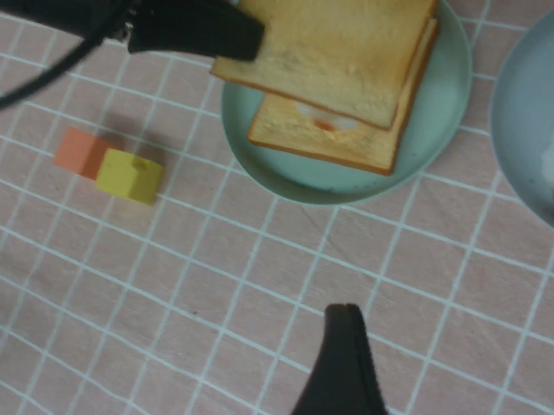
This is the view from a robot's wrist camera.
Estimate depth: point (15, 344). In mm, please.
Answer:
452 mm
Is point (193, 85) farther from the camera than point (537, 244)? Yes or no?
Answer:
yes
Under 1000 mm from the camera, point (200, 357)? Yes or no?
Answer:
yes
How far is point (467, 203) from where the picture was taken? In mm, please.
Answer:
360 mm
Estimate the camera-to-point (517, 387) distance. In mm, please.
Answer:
326 mm
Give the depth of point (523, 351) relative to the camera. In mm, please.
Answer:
330 mm
